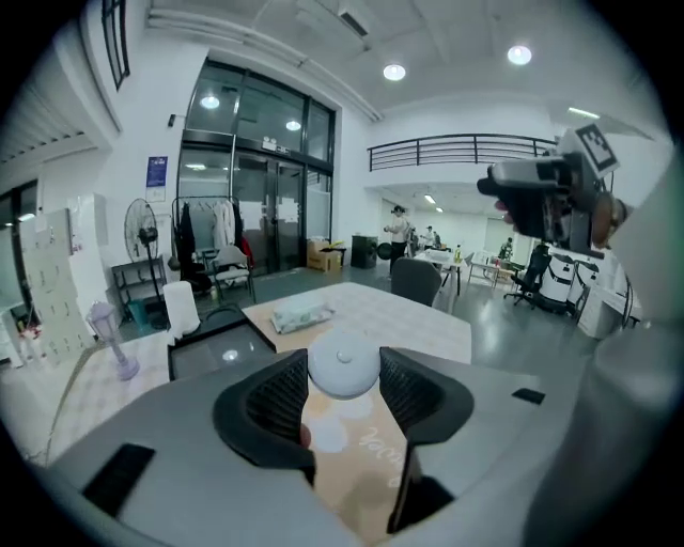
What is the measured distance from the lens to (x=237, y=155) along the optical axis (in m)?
2.374

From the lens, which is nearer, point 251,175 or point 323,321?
point 323,321

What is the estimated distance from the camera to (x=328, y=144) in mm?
3983

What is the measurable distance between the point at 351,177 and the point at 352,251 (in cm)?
223.3

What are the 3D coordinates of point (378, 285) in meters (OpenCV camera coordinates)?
(0.740, 0.279, 3.238)

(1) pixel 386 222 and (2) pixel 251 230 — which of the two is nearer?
(2) pixel 251 230

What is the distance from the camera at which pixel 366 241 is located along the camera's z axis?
4.263 meters

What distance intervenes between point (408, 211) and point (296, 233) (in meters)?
5.849

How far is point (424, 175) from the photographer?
12.816ft

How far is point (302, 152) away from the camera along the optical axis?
134.87 inches

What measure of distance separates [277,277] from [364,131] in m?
5.346

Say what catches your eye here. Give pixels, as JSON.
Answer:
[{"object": "small round white tape measure", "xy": [343, 372]}]

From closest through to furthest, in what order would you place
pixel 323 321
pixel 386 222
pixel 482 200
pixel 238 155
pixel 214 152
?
pixel 323 321 → pixel 214 152 → pixel 238 155 → pixel 482 200 → pixel 386 222

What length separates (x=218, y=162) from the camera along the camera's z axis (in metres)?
2.157

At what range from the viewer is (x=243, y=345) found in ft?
1.005

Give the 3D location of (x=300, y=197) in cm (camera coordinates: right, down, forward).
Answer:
(-103.1, -186.3, 373.5)

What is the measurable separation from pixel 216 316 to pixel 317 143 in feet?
16.414

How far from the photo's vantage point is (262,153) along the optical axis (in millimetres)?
2703
